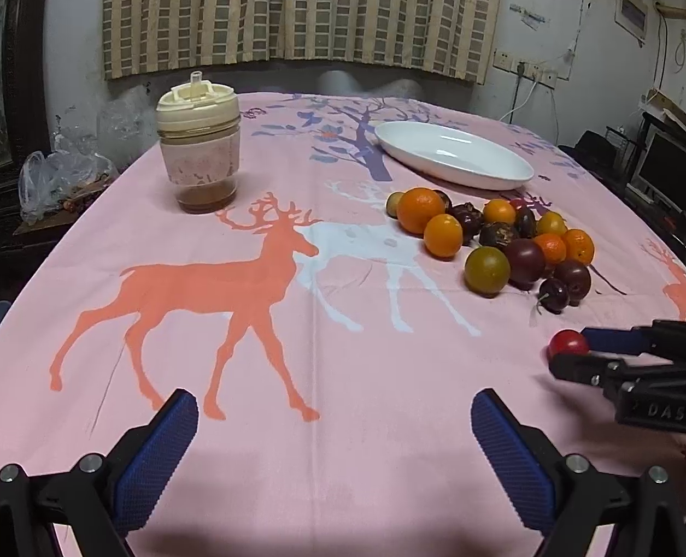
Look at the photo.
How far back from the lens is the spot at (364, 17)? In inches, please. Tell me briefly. From the lens, the spot at (364, 17) is about 34.8 in away.
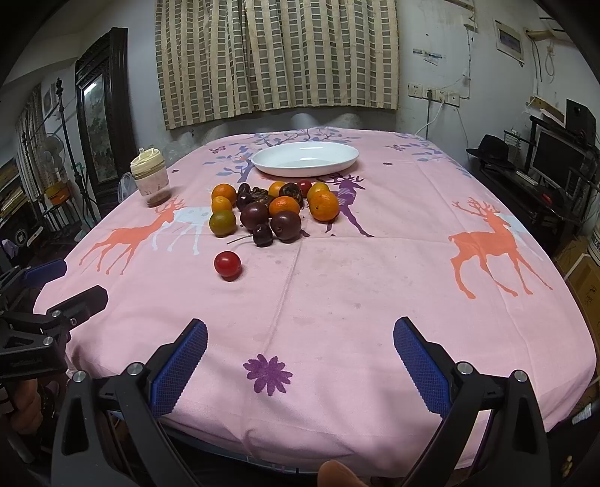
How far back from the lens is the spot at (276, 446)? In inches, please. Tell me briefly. From the lens, the spot at (276, 446) is about 4.6 in away.
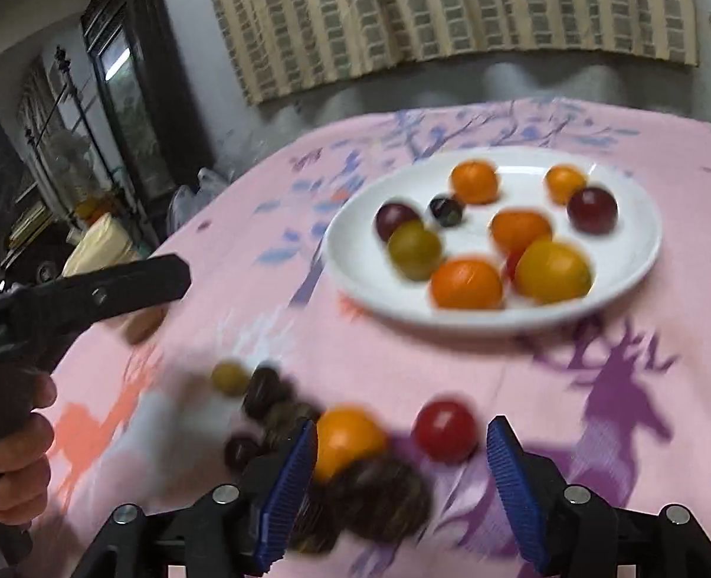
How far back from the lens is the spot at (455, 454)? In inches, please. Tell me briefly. From the lens, the spot at (455, 454) is about 5.5 in away.
